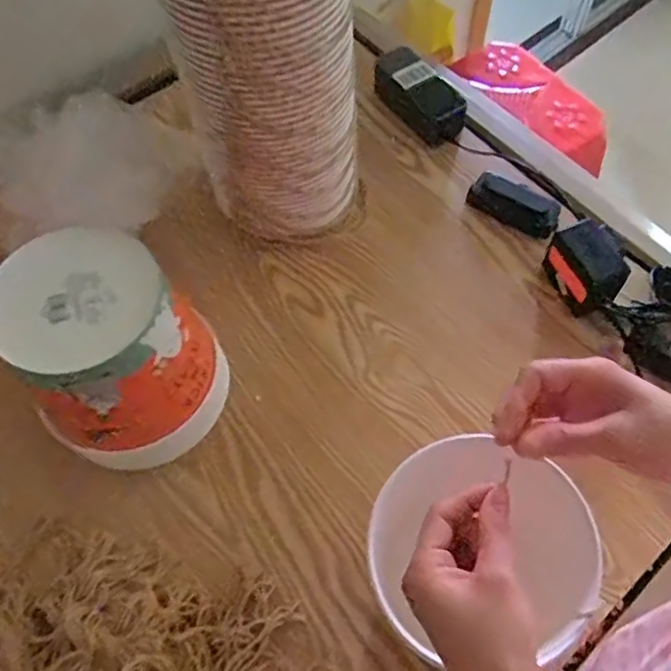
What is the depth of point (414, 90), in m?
0.77
